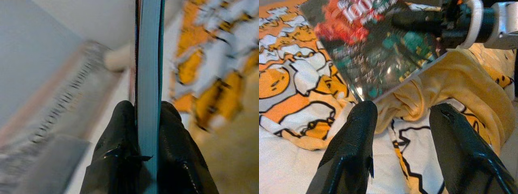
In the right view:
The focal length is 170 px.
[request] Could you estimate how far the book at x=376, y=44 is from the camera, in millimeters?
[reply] 248 mm
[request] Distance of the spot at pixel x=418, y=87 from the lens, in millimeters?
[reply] 299 mm
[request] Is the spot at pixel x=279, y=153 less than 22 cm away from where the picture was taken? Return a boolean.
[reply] false
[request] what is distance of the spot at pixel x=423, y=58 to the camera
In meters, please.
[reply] 0.236 m
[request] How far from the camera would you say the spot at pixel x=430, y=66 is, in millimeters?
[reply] 236 mm
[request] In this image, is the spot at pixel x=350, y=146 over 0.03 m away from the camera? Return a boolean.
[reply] true
